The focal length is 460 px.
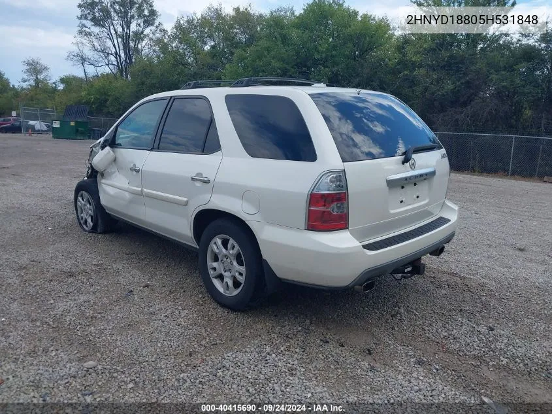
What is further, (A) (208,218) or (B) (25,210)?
(B) (25,210)

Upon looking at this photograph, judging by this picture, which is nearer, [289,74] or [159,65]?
[289,74]

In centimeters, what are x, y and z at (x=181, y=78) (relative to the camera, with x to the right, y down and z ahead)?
(-652, -892, 3209)

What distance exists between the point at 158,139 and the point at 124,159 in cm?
68

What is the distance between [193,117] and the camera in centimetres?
440

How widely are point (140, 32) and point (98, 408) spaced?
55.0 meters

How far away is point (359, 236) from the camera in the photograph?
3346 mm

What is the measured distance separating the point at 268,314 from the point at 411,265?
49.7 inches

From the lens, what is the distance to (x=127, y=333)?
3.57 m

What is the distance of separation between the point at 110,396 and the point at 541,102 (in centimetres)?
1797

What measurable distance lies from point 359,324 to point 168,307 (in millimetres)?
1643

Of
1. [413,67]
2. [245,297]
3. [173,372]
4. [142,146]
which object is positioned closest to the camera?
[173,372]

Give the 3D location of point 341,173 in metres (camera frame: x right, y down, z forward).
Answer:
(0.46, -0.23, 3.23)

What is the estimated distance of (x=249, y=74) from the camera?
24.4 meters

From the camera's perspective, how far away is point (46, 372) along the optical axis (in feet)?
9.95

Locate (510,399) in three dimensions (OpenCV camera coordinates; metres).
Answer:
(1.46, 1.20, 2.88)

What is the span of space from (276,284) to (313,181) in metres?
0.89

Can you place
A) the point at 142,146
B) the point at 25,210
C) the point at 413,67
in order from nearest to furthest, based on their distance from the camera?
the point at 142,146 < the point at 25,210 < the point at 413,67

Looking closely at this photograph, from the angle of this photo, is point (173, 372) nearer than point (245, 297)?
Yes

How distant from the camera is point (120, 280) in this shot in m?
4.64

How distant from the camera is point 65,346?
11.0 feet

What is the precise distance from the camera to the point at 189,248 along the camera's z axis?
4418mm

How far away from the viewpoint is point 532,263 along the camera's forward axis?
5.43 meters
